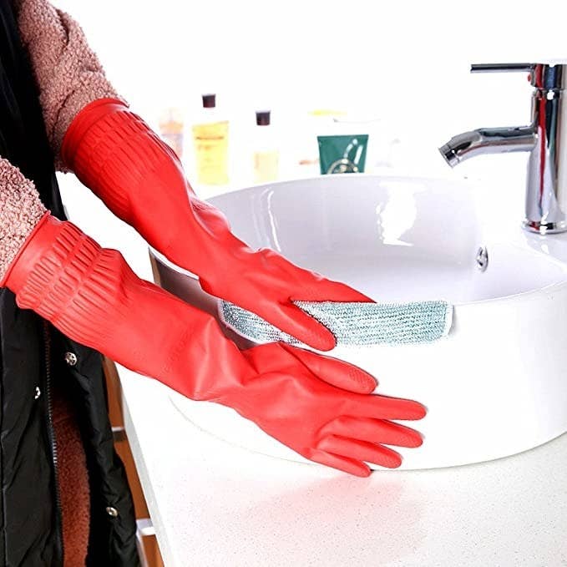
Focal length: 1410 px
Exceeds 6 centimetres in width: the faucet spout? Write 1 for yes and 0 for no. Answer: 0
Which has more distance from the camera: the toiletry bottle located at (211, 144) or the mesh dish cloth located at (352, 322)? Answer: The toiletry bottle.
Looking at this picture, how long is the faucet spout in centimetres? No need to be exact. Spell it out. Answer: Eleven centimetres.
